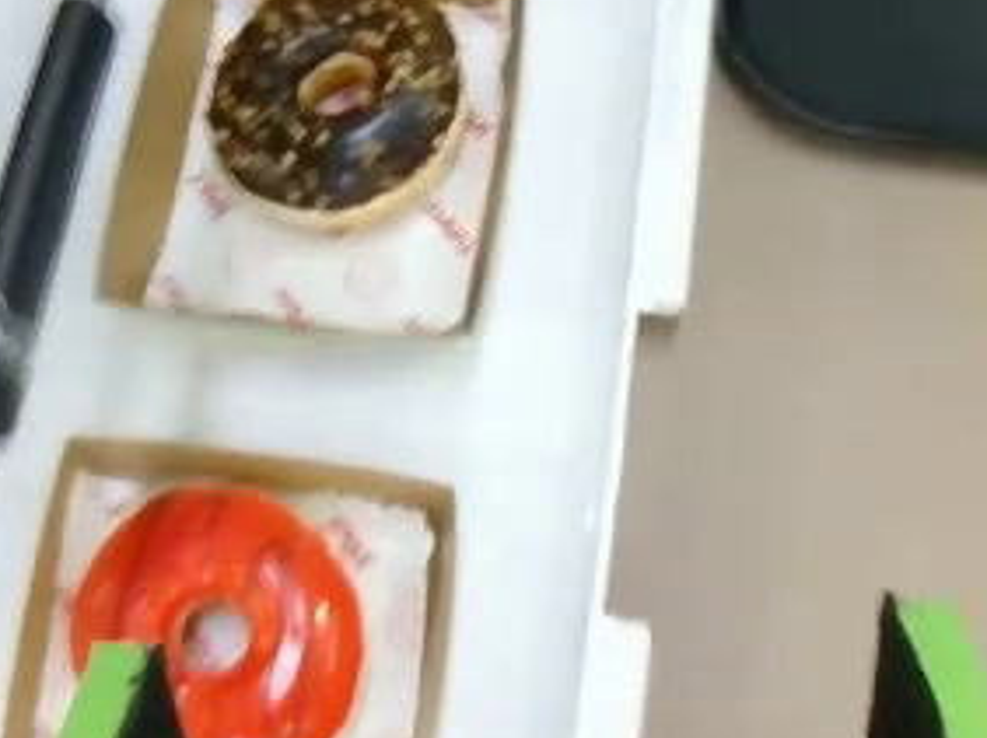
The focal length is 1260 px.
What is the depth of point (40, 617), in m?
0.39
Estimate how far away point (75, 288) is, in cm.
44.5
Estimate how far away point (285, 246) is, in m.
0.44
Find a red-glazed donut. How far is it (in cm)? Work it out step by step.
Location: (211, 568)
Opposite edges: (117, 528), (339, 726)
Apparent span = √((339 - 117)² + (726 - 528)²) = 297 px
Actual span ≈ 9.3 cm
Depth = focal length × actual span / apparent span = 1260 × 9.3 / 297 = 39.5 cm
